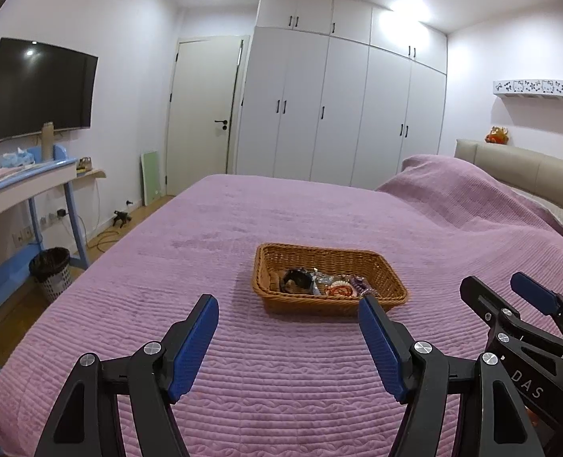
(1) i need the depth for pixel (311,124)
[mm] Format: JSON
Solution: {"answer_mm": 2124}
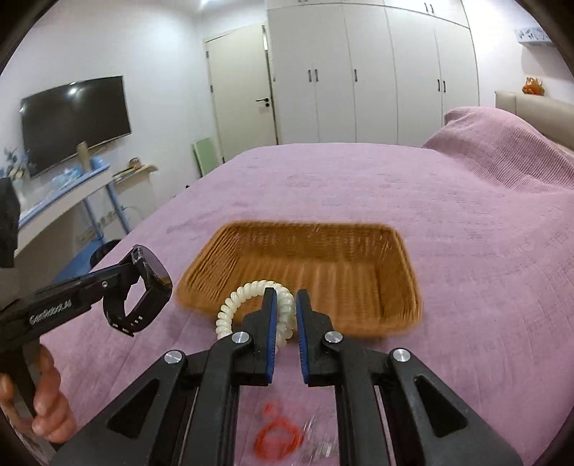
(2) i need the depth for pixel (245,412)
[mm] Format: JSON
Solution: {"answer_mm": 169}
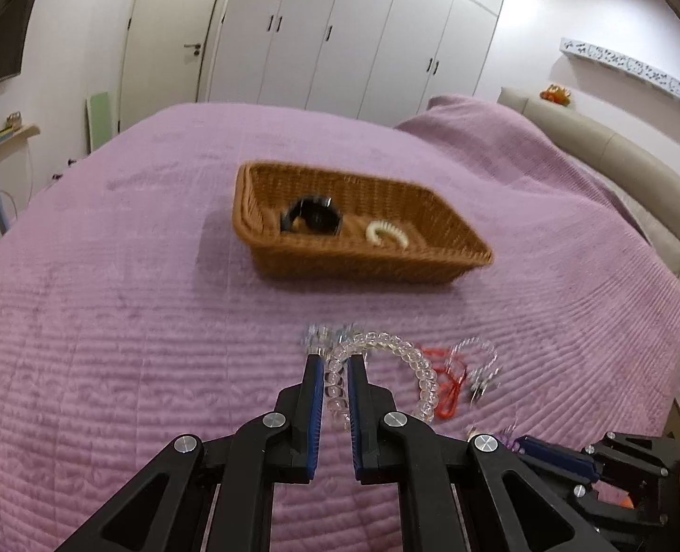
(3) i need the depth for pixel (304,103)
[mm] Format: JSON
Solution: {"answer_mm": 1842}
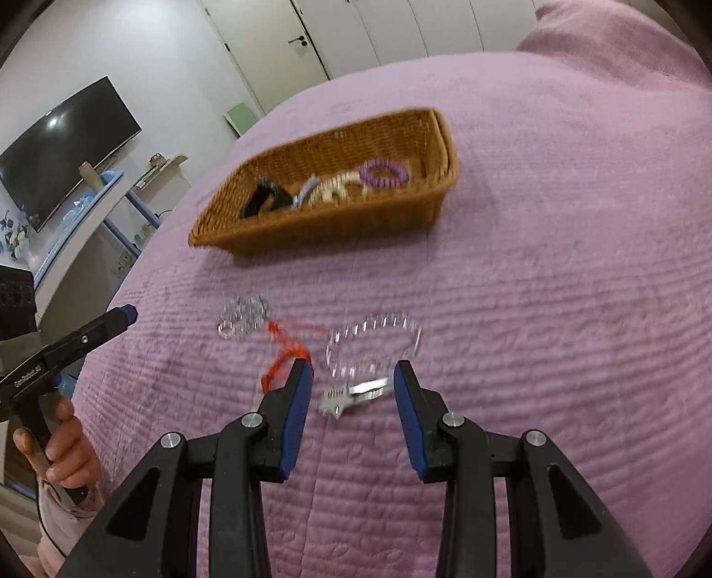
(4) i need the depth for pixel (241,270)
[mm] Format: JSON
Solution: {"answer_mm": 299}
